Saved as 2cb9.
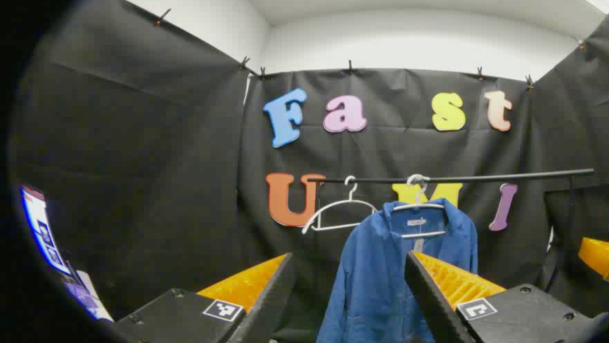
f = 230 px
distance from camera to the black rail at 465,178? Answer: 38.4 cm
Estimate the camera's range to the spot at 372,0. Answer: 140.9 cm
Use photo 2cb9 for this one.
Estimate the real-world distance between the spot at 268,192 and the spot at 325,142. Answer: 39.4 cm
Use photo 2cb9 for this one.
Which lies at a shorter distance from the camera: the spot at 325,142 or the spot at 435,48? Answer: the spot at 325,142
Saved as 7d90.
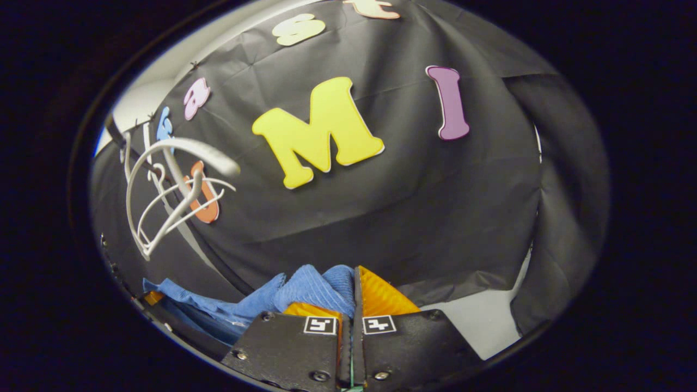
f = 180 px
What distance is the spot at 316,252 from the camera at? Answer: 63.8 cm
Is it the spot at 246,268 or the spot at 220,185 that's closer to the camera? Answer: the spot at 220,185
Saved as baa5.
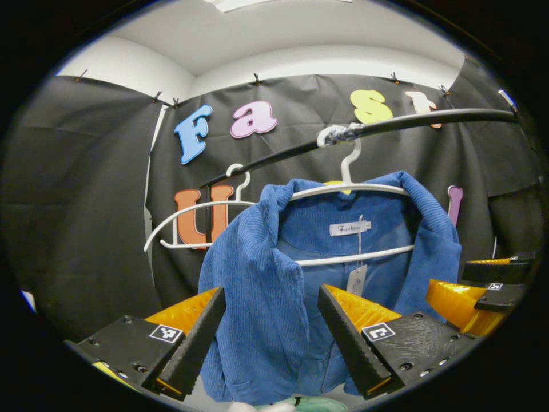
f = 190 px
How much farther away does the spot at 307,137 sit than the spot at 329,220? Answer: 44.7 cm
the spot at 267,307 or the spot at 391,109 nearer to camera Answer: the spot at 267,307
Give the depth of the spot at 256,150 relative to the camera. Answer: 68.4 cm
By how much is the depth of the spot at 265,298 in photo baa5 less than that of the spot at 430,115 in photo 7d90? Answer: 23.6 cm
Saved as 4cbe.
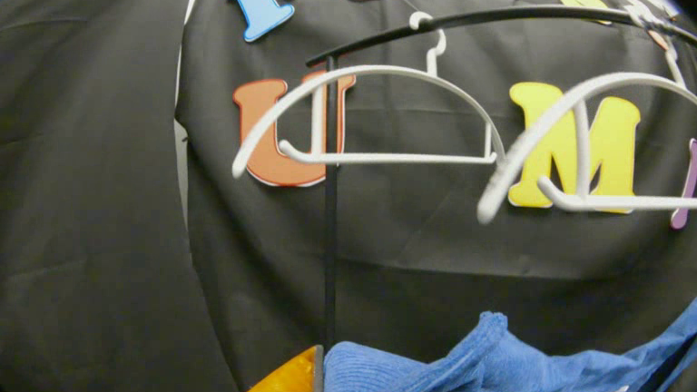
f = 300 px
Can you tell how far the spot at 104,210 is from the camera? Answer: 46.3 cm
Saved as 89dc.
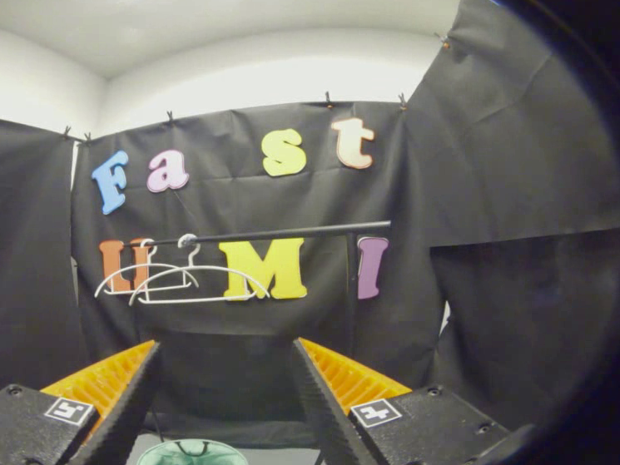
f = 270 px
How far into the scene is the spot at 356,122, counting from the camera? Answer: 119.9 cm
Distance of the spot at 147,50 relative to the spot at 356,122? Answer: 207.5 cm
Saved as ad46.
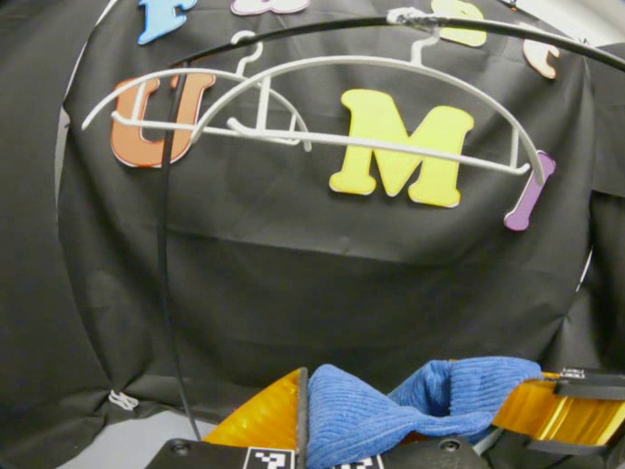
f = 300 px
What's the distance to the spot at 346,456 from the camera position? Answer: 6.0 cm
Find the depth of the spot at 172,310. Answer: 73.1 cm
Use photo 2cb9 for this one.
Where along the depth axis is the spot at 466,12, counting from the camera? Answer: 108.3 cm
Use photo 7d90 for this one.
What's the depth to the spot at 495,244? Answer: 60.1 cm
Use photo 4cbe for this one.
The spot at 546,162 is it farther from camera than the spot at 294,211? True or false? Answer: false
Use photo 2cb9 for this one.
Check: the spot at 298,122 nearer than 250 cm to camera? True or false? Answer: true
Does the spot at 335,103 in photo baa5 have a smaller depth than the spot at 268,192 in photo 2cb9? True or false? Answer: true
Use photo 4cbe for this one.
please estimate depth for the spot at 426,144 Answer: 56.3 cm
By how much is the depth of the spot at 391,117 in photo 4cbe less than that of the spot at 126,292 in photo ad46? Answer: 14.6 cm
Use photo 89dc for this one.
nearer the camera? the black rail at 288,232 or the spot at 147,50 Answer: the black rail at 288,232
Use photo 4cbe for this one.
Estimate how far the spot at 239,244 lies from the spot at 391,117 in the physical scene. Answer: 49.9 cm
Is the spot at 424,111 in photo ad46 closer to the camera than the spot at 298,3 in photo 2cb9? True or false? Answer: true
